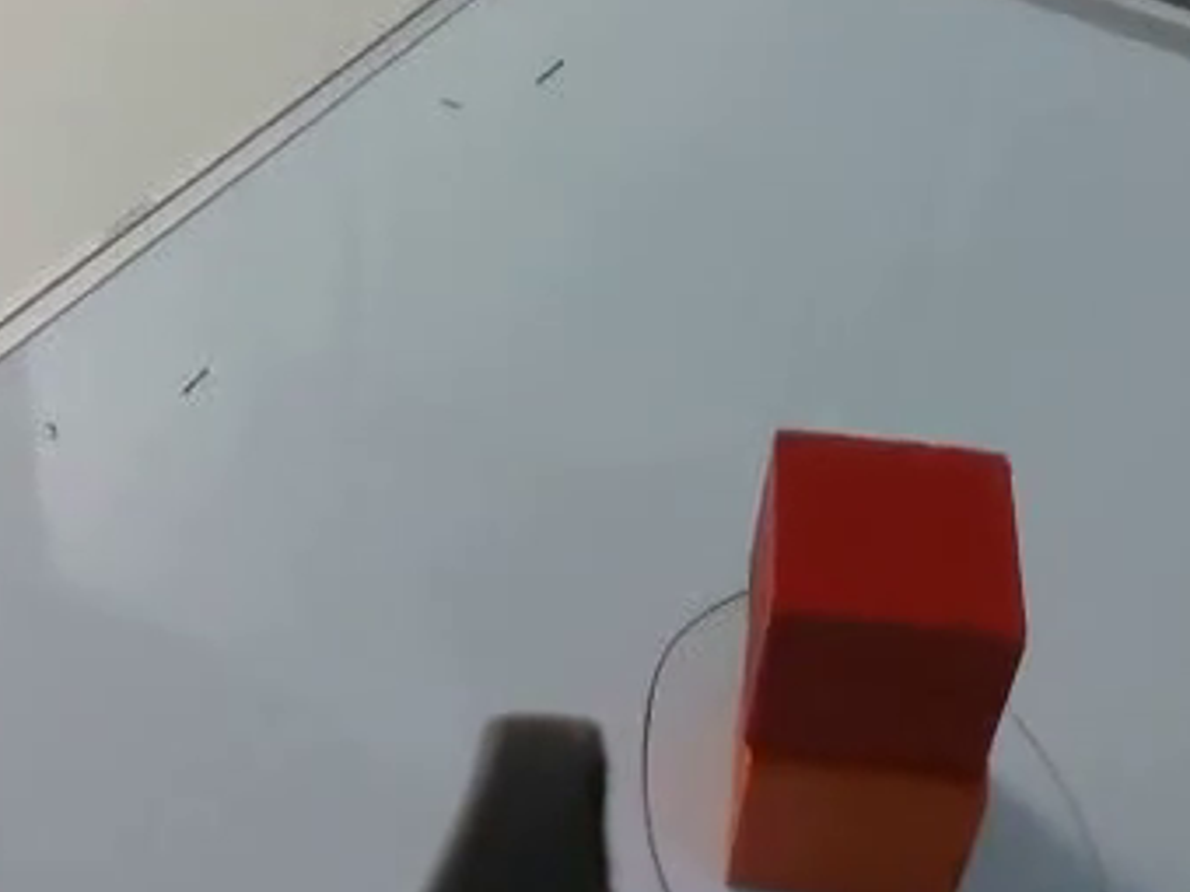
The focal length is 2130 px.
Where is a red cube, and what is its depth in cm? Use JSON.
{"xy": [887, 589], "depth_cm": 41.9}
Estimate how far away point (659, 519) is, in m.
0.569
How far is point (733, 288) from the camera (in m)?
0.640
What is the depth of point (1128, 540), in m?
0.567
